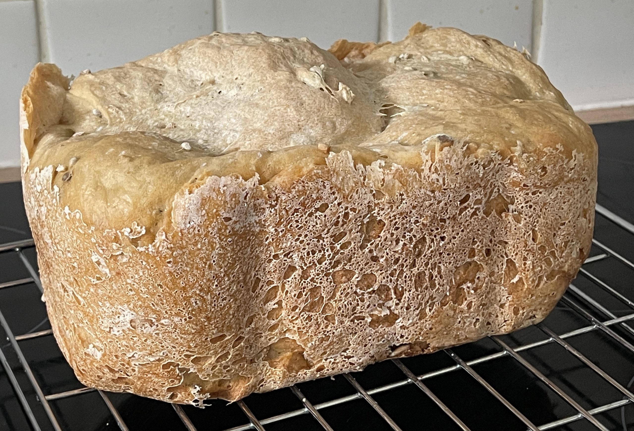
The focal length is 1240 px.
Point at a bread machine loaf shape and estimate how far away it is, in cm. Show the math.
Location: (300, 205)
Edge pixels: (33, 236), (593, 174)
Size in the image = √((593 − 33)² + (236 − 174)²) = 563 px
True size ≈ 19.0 cm
Distance from the camera = focal length × true size ÷ size in the image = 1240 × 19.0 ÷ 563 = 41.8 cm
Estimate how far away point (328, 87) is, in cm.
42.6
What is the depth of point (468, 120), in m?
0.424
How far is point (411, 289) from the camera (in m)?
0.427
